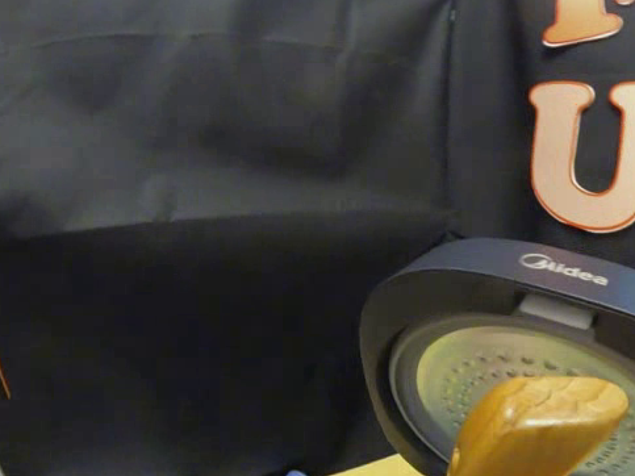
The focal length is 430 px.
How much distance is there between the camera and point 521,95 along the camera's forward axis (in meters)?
0.736

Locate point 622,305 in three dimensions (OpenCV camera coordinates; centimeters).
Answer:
(10.6, 2.6, 11.8)

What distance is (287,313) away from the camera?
1014 millimetres

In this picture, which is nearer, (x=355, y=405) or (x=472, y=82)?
(x=472, y=82)

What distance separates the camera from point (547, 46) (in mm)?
645

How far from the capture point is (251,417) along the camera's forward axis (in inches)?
44.18

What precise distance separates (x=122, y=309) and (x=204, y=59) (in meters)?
0.657

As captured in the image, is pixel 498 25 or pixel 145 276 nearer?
pixel 498 25

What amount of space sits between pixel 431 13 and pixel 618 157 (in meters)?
0.549

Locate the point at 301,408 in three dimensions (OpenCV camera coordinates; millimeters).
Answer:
(-73, 534, 1117)

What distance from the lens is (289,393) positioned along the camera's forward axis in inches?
43.83

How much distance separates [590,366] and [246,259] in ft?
2.870

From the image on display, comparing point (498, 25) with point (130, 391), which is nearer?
point (498, 25)

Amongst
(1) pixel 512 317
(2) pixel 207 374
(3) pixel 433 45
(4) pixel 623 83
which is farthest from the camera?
(2) pixel 207 374

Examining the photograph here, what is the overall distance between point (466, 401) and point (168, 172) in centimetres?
87.2

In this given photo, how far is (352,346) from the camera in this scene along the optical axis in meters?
0.908

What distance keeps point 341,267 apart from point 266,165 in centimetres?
31.1

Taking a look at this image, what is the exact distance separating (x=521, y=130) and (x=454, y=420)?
70.4cm

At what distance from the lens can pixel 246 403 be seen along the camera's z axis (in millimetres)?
1104

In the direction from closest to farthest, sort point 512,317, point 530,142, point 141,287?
point 512,317, point 530,142, point 141,287

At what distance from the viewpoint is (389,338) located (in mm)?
219

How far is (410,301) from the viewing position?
19.5cm

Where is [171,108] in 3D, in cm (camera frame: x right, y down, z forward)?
(-36.4, -33.8, 90.2)
